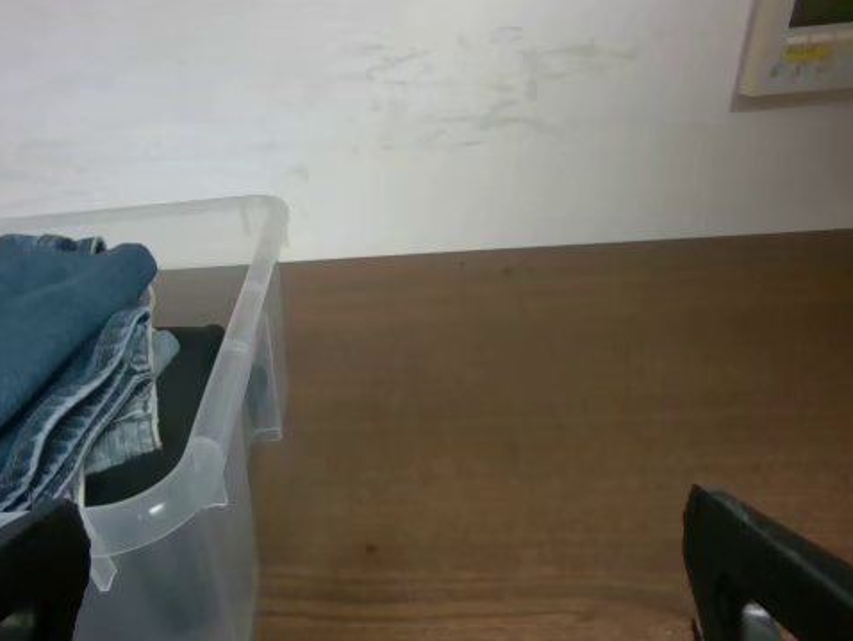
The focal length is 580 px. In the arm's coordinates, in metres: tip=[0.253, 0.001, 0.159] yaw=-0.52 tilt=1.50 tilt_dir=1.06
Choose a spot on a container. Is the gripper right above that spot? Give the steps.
Container: pixel (173, 588)
Spot straight below the gripper: below the image
Error right in the image: about -0.075 m
Error up in the image: about 0.067 m
Image right, in the arm's axes = (cos(yaw), sin(yaw)) = (cos(-0.52), sin(-0.52)) = (0.868, -0.497)
Image up, in the arm's axes = (-sin(yaw), cos(yaw)) = (0.497, 0.868)
Move = error right * image right + error up * image up = -0.075 * (0.868, -0.497) + 0.067 * (0.497, 0.868) = (-0.032, 0.095) m
New position = tip + move = (0.253, 0.001) + (-0.032, 0.095) = (0.221, 0.096) m
Length of the move = sqrt((-0.032)^2 + 0.095^2) = 0.100 m
Lined up (within 0.02 m)? 0.100 >= 0.02, so no
